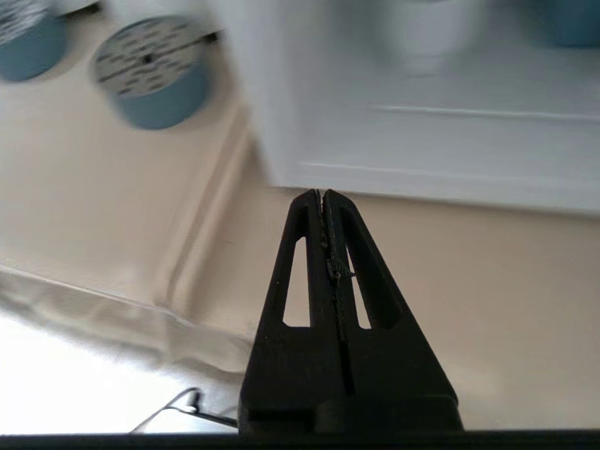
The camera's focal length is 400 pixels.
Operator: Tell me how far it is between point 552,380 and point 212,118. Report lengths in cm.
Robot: 38.1 cm.
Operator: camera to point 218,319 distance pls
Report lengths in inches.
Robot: 13.1 in.
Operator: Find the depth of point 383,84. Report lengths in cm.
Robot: 36.1 cm.
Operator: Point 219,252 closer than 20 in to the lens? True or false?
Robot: True.
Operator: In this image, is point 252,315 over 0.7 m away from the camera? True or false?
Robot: False.
